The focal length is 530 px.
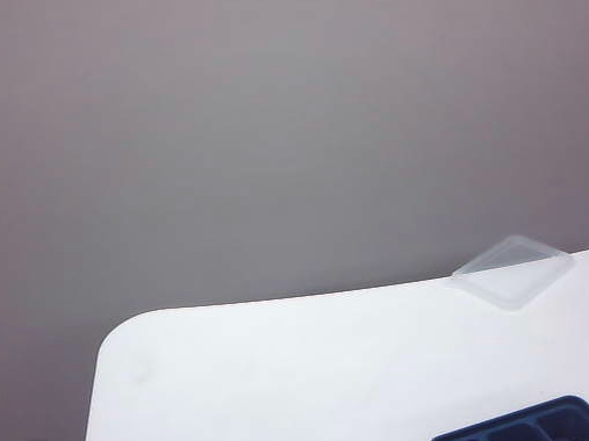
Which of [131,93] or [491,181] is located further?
[491,181]

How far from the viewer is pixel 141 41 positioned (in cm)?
63.4

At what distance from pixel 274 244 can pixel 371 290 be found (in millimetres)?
327

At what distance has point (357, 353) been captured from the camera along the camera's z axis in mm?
433

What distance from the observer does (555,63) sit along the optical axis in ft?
2.50

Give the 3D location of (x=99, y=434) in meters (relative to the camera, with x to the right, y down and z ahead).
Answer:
(-0.142, 0.156, 0.374)

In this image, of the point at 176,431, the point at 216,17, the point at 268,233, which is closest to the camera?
the point at 176,431

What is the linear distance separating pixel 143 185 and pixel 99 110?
11.3cm

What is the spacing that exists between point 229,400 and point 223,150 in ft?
1.32

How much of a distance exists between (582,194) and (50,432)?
101.1 centimetres

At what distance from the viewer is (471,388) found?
39.5 centimetres

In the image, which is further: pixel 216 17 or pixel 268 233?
pixel 268 233

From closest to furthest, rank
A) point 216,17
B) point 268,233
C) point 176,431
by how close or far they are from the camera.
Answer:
point 176,431, point 216,17, point 268,233

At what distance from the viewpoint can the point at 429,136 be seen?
2.544 ft

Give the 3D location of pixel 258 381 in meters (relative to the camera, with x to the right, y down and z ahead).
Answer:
(-0.028, 0.127, 0.411)

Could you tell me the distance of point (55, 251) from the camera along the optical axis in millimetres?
745

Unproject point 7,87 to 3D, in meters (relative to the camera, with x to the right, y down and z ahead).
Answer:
(-0.343, -0.159, 0.631)

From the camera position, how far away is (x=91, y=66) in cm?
63.7

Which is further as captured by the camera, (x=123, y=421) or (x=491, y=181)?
(x=491, y=181)

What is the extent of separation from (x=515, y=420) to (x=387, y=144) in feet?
1.62

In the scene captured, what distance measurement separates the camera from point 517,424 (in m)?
0.33

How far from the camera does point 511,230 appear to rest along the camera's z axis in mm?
904

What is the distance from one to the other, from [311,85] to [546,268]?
362 millimetres
